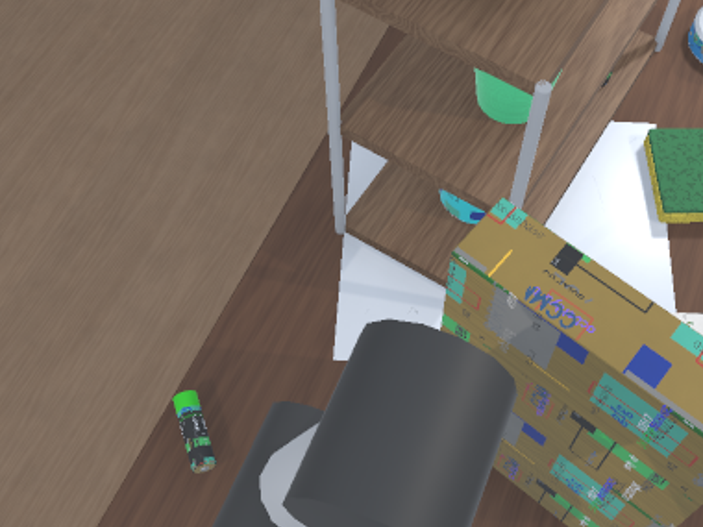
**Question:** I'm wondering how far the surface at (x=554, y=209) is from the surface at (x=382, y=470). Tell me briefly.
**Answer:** About 57.8 centimeters apart.

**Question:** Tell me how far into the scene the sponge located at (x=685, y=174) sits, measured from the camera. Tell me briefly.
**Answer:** Depth: 97.4 centimeters.

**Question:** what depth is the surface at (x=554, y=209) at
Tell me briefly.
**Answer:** Roughly 98.4 centimeters from the viewpoint.

